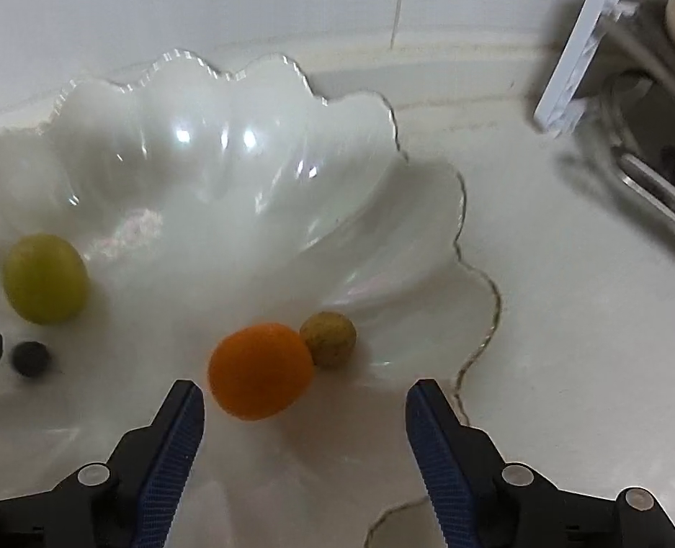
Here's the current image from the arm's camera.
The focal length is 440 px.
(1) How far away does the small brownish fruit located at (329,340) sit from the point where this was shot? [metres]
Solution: About 0.20 metres
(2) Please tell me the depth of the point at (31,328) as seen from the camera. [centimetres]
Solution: About 20 centimetres
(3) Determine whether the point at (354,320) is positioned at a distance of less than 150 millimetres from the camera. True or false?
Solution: False
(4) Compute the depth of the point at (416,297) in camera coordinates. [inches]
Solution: About 8 inches
